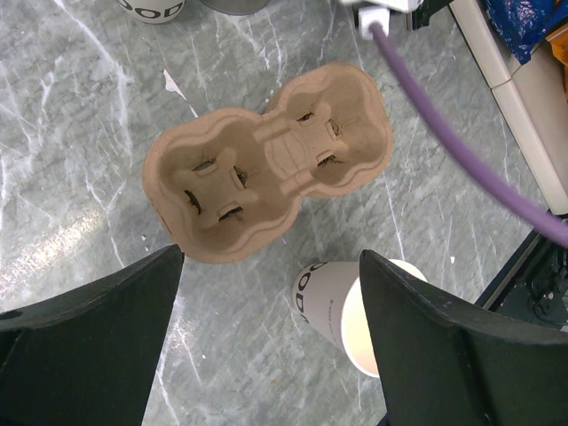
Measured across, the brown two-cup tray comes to 9 cm.
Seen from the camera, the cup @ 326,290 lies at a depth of 28 cm.
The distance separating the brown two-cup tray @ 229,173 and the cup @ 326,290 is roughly 13 cm.
